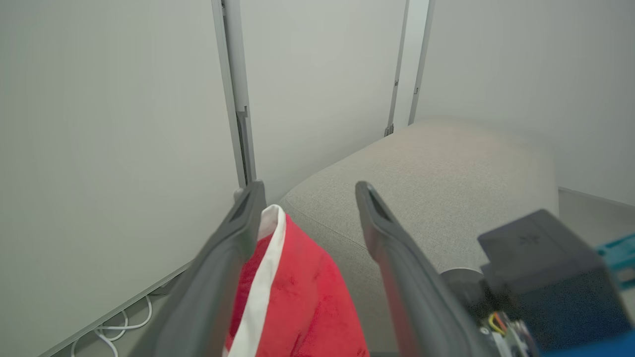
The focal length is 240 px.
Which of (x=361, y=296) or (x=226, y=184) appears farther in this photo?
(x=226, y=184)

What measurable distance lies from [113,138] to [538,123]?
5.009ft

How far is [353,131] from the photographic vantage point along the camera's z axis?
1.251 meters

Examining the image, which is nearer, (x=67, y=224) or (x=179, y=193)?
(x=67, y=224)

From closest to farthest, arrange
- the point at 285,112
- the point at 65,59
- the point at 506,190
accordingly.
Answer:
the point at 65,59 → the point at 506,190 → the point at 285,112

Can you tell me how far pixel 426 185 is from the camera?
55.9 cm

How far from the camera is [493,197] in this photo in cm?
51.9

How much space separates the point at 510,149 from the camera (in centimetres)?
77.1

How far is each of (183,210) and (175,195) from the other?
5.4cm

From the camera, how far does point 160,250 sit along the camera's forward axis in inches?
25.31

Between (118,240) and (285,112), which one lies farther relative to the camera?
(285,112)

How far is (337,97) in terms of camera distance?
1.046 metres

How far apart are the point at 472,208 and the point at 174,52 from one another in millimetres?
724

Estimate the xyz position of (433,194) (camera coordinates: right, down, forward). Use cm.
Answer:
(25.2, 5.1, 52.5)

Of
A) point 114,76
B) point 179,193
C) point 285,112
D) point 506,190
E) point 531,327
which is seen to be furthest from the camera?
point 285,112

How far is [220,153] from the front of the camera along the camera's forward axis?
0.703 m

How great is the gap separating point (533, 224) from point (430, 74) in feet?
4.673

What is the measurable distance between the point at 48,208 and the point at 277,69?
2.110ft

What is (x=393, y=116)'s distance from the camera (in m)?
1.518

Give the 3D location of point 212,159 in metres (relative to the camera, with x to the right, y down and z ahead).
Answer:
(-0.301, -0.034, 0.688)

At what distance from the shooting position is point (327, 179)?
0.623m

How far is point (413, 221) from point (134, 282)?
70.1 centimetres

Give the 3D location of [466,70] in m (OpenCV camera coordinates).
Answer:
(0.722, -0.491, 1.161)
